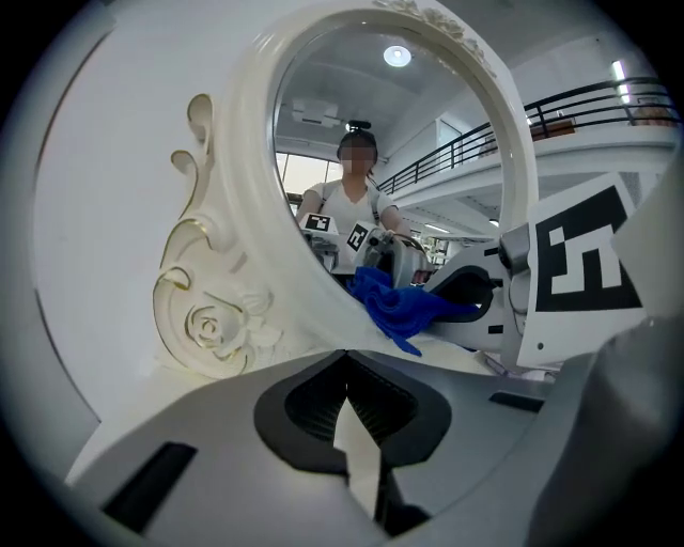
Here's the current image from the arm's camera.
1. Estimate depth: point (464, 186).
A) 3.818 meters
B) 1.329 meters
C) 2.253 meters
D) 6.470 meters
C)
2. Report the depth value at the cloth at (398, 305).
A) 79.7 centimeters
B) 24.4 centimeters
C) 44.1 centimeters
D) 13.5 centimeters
D)
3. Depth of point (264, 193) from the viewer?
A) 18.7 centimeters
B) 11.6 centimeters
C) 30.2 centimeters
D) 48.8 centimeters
B)
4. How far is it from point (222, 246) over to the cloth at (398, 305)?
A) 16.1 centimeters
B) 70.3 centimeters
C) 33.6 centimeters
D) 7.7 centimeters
A)
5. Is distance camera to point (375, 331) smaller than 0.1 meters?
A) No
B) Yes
A)
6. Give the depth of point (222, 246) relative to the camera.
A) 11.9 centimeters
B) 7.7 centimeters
A)
